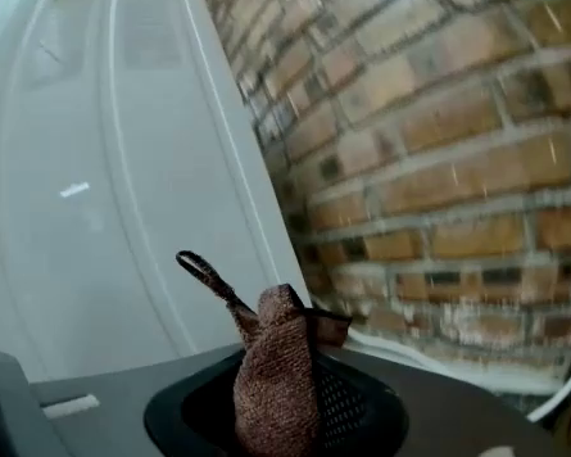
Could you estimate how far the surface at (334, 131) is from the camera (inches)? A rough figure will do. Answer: ~9 in
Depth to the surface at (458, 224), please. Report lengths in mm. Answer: ~159 mm
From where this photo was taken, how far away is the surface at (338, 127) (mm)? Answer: ~231 mm
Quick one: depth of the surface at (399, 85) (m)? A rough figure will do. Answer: ~0.16 m
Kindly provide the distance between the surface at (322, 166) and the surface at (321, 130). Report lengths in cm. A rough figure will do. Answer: ~5 cm
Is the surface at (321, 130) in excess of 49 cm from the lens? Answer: Nope
